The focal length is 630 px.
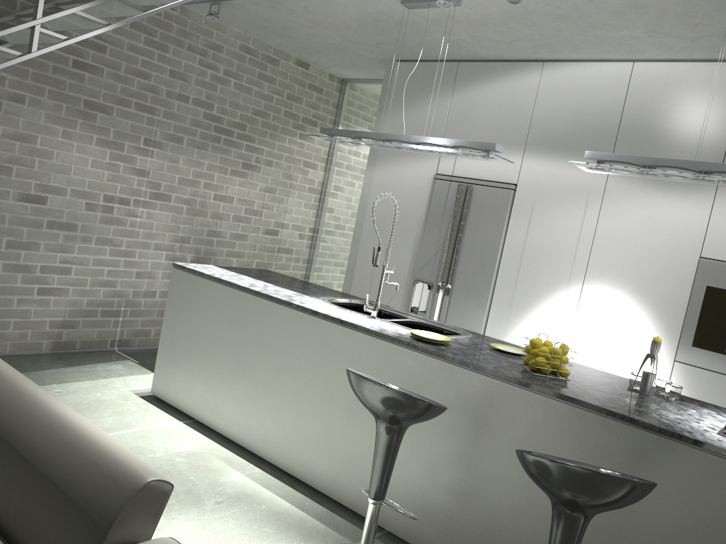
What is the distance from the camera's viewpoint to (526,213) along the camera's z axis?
15.9 feet

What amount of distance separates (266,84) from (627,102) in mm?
3346

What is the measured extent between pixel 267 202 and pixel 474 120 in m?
2.36

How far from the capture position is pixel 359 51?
565 centimetres

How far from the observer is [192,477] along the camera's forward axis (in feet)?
11.1

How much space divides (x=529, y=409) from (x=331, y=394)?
1147mm

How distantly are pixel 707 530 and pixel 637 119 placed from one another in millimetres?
2946

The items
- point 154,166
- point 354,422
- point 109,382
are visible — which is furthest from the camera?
point 154,166

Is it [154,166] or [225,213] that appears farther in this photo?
[225,213]

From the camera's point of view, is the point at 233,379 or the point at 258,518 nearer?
the point at 258,518

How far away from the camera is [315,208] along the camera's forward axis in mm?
7014

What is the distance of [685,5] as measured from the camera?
11.1 feet

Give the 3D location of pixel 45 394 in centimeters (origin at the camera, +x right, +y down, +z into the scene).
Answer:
(-113, 44, 223)

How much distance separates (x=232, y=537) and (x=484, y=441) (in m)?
1.24

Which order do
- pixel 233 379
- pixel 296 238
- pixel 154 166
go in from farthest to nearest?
pixel 296 238 > pixel 154 166 > pixel 233 379

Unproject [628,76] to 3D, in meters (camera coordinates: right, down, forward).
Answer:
(1.87, -1.37, 4.42)

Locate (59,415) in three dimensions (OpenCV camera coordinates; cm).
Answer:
(-101, 48, 209)

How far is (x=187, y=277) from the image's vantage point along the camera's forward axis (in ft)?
14.1

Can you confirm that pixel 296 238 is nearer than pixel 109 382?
No

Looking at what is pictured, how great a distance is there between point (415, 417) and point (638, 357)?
2.42m

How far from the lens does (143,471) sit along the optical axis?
1818mm

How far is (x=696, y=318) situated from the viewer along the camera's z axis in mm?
4073

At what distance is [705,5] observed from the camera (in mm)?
3333
